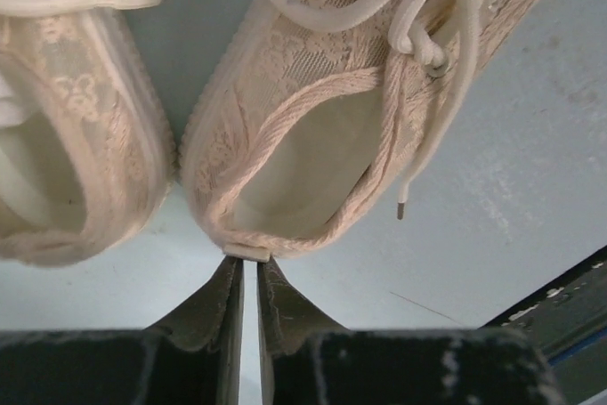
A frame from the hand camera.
Operator: Splitting the image down the middle and listing items per half, on which half's list, left or right, does the shoe @ (17, 104) not appear?
Robot: right
Operator: Which side edge of the image is the thin dark scratch @ (400, 295) close to, left or right?
Robot: right
Operator: Does reaching the thin dark scratch @ (400, 295) with the camera take a longer move than reaching the shoe @ (17, 104)?
Robot: yes
Operator: To push the shoe @ (17, 104) away from the thin dark scratch @ (400, 295), should I put my hand on the left or right side of the shoe @ (17, 104), as seen from the camera?
Robot: right
Operator: With one ping from a sonar on the camera, would it pick up the echo off the shoe @ (17, 104) before the one off the thin dark scratch @ (400, 295)?
Robot: yes
